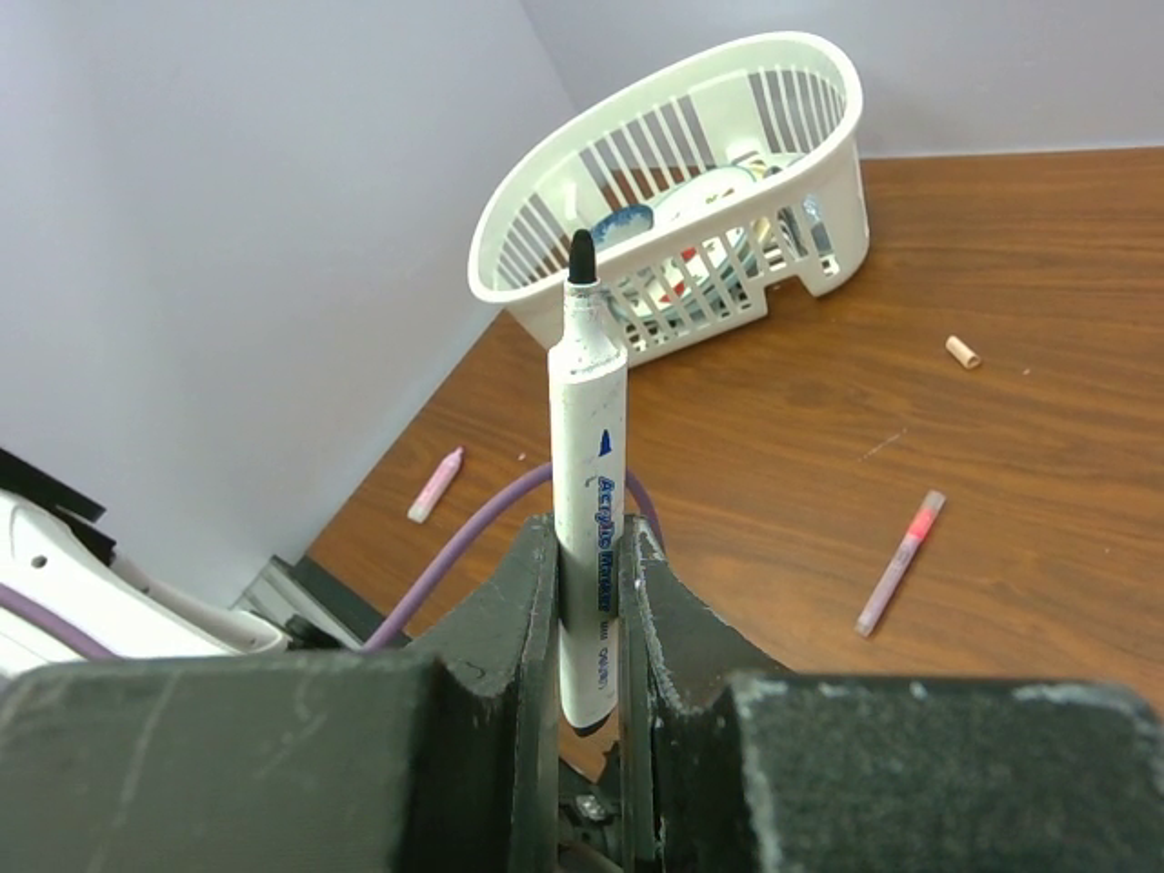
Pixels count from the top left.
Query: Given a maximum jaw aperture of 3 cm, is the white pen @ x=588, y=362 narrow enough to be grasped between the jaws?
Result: Yes.
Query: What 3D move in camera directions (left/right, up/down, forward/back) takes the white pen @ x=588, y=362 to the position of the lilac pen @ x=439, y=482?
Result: 17.4 cm left, 5.3 cm down and 68.8 cm forward.
